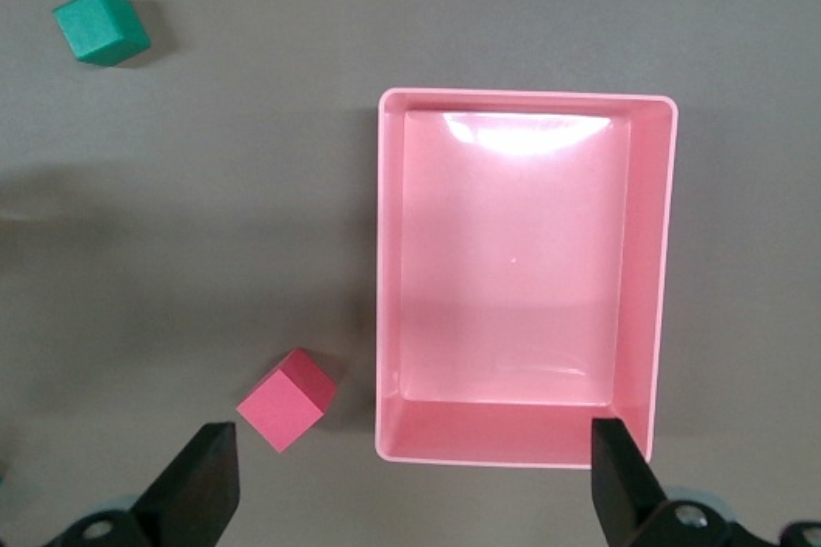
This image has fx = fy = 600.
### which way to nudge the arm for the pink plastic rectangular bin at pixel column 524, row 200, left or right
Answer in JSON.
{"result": "right"}

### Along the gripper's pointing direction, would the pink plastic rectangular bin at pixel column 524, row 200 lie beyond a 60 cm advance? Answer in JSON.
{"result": false}

